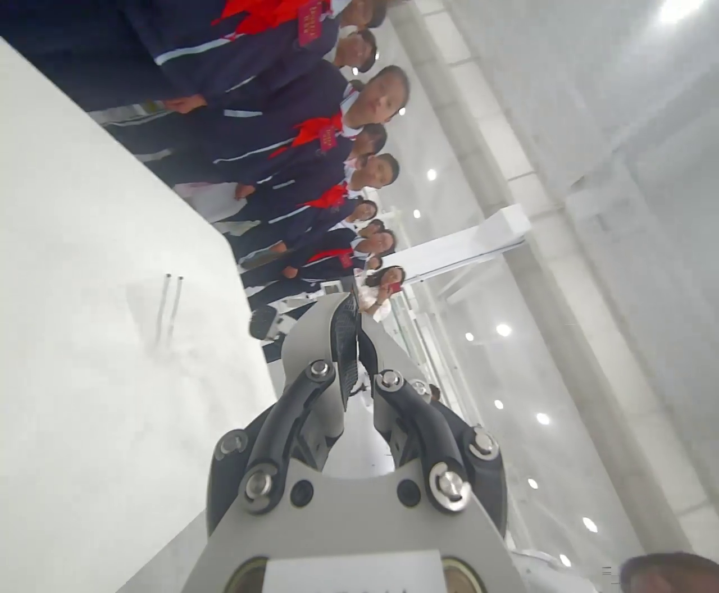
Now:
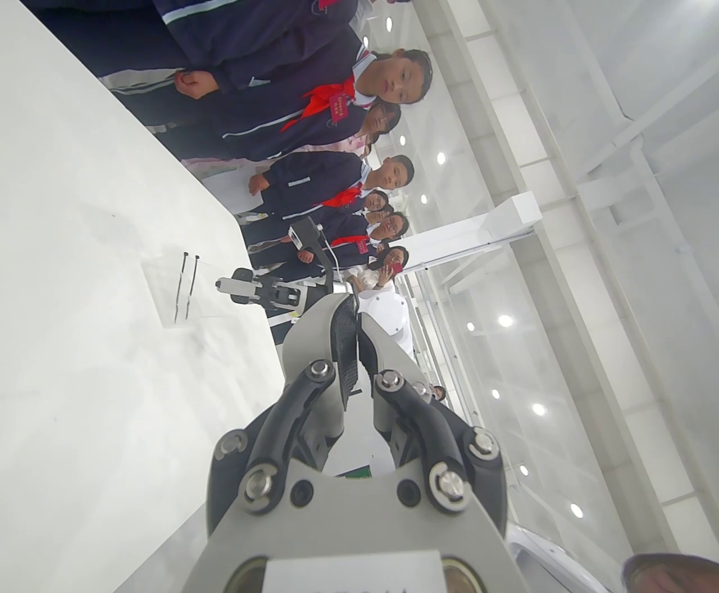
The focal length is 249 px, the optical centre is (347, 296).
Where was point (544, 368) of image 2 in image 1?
[544, 377]
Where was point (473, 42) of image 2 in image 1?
[456, 68]
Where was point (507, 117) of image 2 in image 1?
[492, 134]
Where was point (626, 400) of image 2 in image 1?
[629, 407]
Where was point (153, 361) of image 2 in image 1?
[139, 380]
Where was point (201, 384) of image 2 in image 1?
[189, 402]
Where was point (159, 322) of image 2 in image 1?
[146, 342]
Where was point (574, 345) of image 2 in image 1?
[573, 353]
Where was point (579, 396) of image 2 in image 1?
[582, 404]
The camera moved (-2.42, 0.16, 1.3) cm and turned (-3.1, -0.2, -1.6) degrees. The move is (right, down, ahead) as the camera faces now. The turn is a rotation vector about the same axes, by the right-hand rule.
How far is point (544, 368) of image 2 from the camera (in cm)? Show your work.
Match in image 1: (544, 377)
Lens distortion: small
Corrected for the turn = (544, 377) rotated by (3.1, 0.2, 1.6) degrees = (540, 368)
Disparity in x = 540 - 544 = -4 px, too small to triangulate
Depth ~ 291.0 cm
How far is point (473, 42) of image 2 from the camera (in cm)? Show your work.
Match in image 1: (456, 68)
Lens distortion: small
Corrected for the turn = (456, 68) rotated by (3.1, 0.2, 1.6) degrees = (470, 45)
Disparity in x = 470 - 473 = -3 px, too small to triangulate
Depth ~ 255.3 cm
